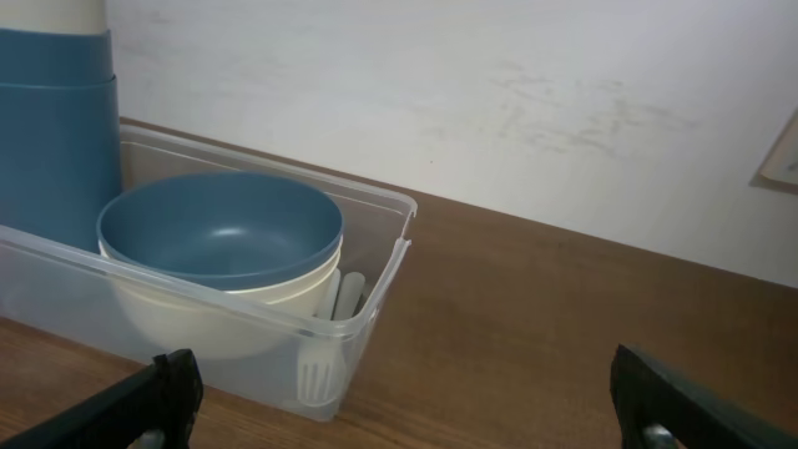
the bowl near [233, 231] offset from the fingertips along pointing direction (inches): 10.4
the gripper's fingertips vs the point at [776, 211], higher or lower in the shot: lower
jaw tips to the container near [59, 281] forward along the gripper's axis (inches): 5.4
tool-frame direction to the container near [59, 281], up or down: down
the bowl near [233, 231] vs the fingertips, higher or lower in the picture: higher
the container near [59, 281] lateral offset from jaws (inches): 8.2 to the left
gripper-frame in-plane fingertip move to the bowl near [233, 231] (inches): 5.9 to the left / 3.6 down
